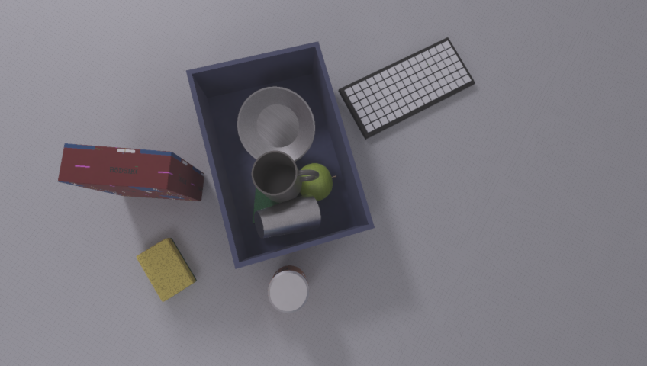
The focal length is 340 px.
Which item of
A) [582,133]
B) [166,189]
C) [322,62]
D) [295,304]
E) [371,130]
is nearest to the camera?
[166,189]

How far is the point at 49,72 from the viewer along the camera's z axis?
2.431 ft

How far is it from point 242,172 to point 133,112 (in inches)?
10.61

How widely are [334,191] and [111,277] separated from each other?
48.9cm

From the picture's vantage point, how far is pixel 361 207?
0.654 m

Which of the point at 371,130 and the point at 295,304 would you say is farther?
the point at 371,130

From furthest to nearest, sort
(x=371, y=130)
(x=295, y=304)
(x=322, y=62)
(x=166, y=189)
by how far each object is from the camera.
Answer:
(x=371, y=130) → (x=322, y=62) → (x=295, y=304) → (x=166, y=189)

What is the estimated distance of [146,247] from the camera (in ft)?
2.317

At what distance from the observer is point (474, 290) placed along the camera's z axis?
2.466ft

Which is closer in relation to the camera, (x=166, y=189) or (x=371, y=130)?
(x=166, y=189)

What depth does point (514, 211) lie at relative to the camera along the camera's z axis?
786mm

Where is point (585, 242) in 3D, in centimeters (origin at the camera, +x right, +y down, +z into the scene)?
(60.4, 13.8, 79.0)

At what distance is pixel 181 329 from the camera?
2.262 feet

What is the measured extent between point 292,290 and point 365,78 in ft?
1.608

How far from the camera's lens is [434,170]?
0.784 metres

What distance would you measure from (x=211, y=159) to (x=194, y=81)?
0.162 m

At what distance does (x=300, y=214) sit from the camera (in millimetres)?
627

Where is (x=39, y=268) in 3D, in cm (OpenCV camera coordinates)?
(-56.6, 17.1, 68.3)

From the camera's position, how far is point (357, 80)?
2.579ft

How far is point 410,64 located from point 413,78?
3.8 centimetres

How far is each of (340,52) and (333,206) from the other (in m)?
0.362

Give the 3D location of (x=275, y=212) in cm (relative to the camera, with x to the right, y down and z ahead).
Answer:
(-8.7, 5.3, 61.5)
